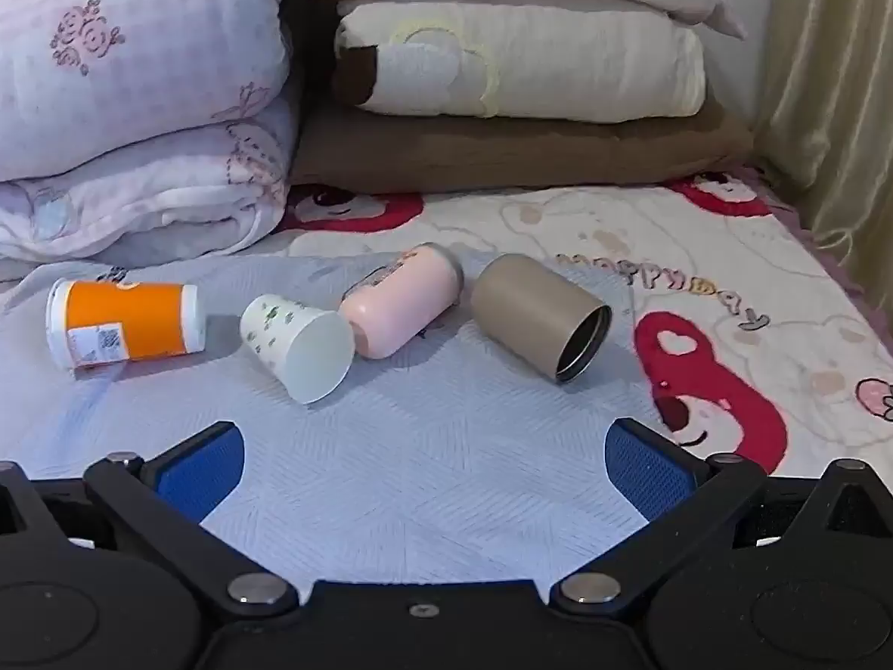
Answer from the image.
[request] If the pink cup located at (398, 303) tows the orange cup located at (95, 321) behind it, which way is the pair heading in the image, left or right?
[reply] right
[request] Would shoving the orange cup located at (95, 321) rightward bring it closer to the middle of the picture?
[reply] yes
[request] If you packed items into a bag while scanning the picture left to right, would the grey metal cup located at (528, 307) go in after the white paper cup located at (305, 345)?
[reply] yes
